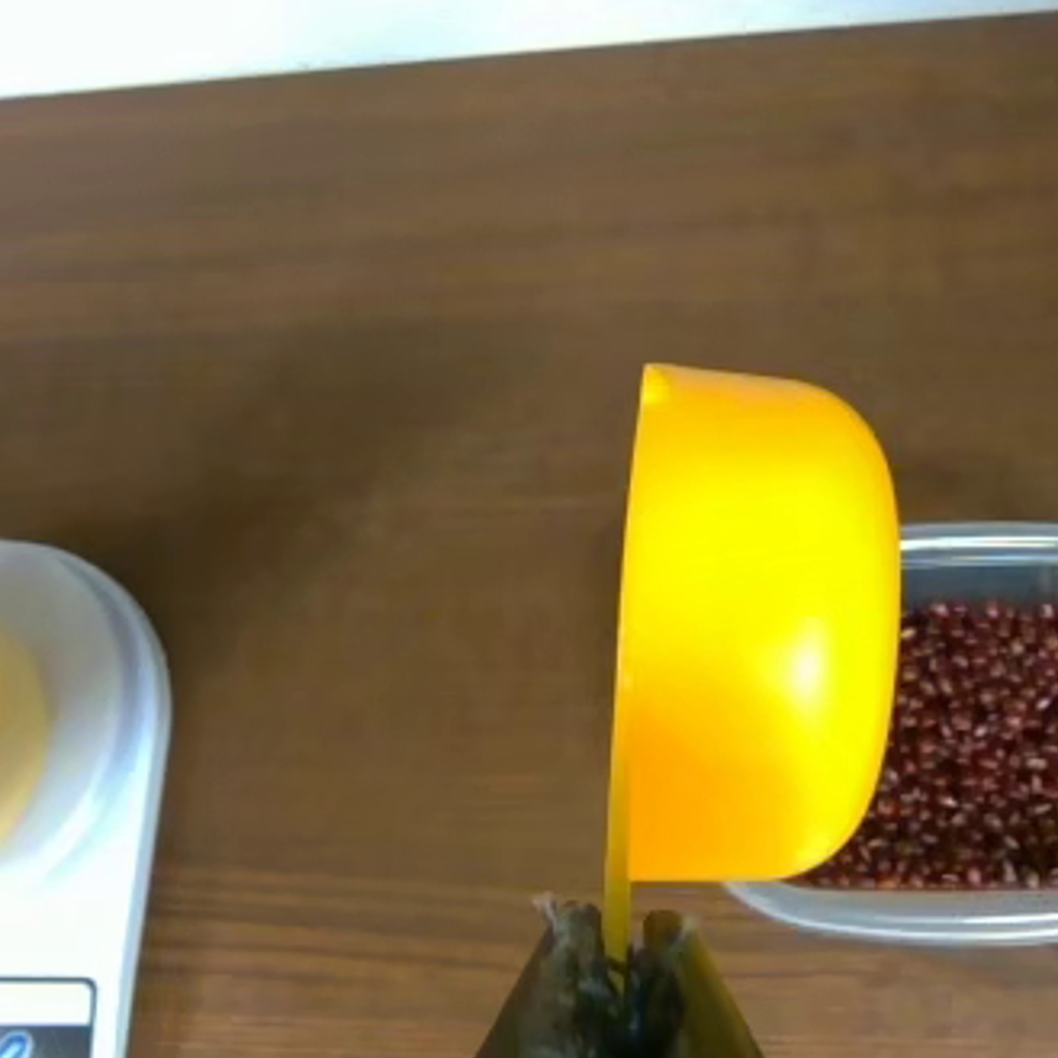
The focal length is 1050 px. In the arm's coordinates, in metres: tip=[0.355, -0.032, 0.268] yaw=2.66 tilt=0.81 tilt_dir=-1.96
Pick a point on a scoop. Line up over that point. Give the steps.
Scoop: at (760, 551)
Spot straight below the gripper: (713, 984)
Offset right in the picture ~ 0.013 m
Offset up in the picture ~ 0.036 m
Picture right, in the arm's axes = (cos(yaw), sin(yaw)) = (cos(2.66), sin(2.66)) = (-0.886, 0.463)
Picture up, in the arm's axes = (-sin(yaw), cos(yaw)) = (-0.463, -0.886)
Move = offset right * picture right + offset up * picture up = 0.013 * (-0.886, 0.463) + 0.036 * (-0.463, -0.886) = (-0.028, -0.026) m
New position = tip + move = (0.355, -0.032) + (-0.028, -0.026) = (0.327, -0.058) m
Distance to move = sqrt((-0.028)**2 + (-0.026)**2) = 0.038 m
Lined up to begin with (within 0.02 m)? 0.038 >= 0.02, so no
